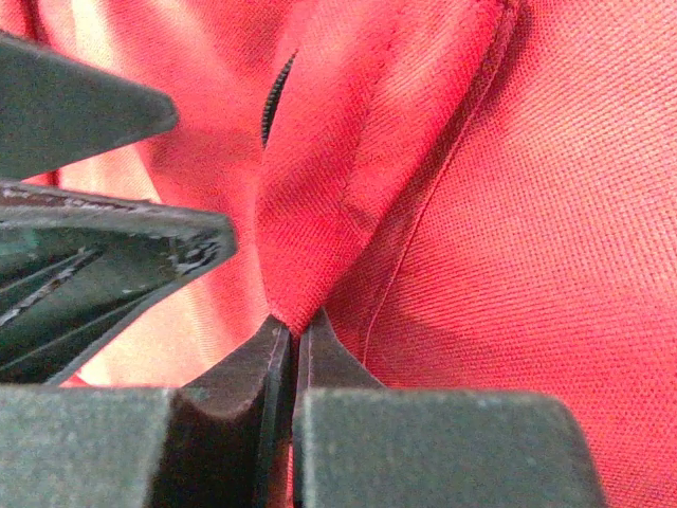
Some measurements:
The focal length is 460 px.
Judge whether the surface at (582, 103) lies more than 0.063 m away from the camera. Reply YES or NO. YES
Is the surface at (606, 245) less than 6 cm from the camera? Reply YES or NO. NO
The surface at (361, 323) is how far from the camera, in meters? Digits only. 0.144
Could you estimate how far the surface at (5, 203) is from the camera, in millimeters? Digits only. 84
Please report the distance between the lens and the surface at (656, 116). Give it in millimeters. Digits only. 101
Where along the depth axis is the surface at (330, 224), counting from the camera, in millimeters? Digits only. 127
